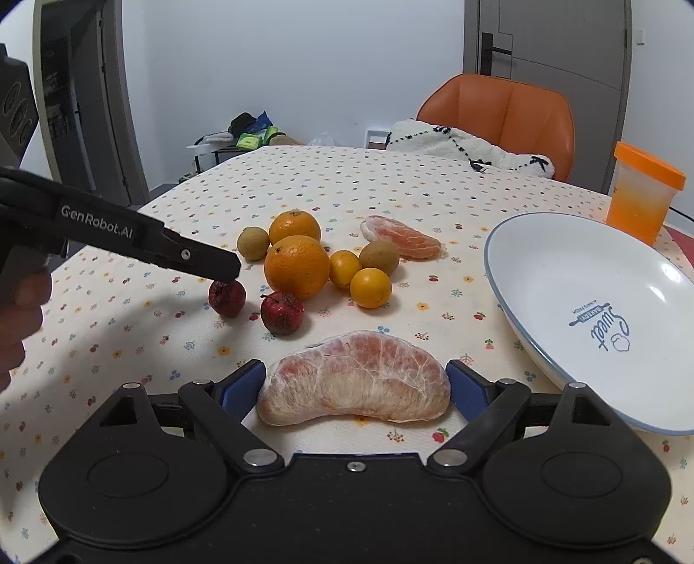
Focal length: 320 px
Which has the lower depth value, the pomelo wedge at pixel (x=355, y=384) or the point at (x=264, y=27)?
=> The pomelo wedge at pixel (x=355, y=384)
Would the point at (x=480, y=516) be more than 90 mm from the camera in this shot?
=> No
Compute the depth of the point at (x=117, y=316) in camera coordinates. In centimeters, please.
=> ~19.5 cm
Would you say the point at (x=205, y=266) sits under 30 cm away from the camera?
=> Yes
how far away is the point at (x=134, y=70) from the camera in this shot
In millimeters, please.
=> ~1682 mm
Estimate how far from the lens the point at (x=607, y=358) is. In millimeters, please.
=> ~152 mm
